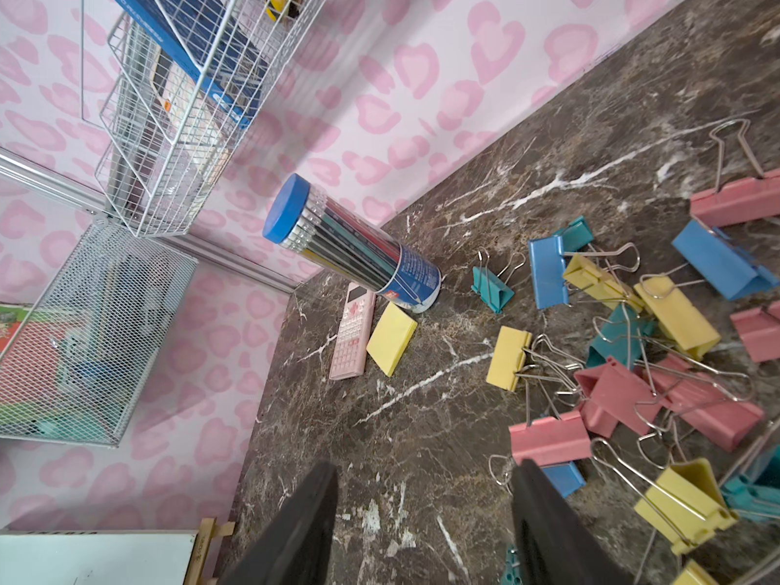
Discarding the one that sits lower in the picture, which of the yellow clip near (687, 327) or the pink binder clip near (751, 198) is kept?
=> the pink binder clip
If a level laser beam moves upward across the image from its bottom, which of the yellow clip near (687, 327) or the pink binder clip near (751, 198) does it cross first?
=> the yellow clip
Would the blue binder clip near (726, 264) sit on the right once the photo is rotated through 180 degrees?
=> no
